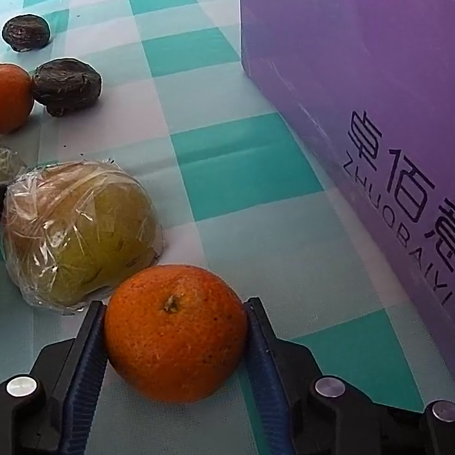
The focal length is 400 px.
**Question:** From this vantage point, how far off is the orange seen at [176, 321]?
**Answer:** The orange seen at [176, 321] sits 9.8 centimeters from the camera.

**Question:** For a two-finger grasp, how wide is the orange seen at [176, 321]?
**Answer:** To fit around the orange seen at [176, 321], the fingers should spread 3.8 centimeters.

